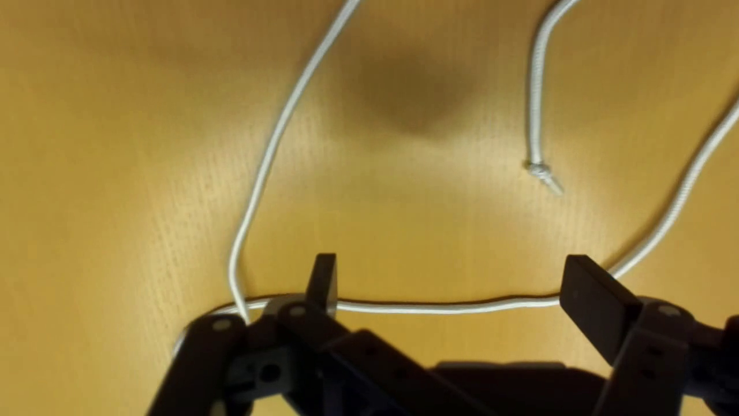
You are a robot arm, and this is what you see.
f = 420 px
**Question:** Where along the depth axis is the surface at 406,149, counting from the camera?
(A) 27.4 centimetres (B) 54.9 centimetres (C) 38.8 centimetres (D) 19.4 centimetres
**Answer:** A

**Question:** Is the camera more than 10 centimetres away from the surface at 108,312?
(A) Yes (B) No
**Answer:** A

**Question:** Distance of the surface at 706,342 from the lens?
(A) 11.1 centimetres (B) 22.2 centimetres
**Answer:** A

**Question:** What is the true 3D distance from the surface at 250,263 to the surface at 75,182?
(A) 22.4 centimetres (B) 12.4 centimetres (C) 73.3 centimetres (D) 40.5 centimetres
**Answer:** B

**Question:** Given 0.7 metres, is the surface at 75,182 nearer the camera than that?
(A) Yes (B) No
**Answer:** A

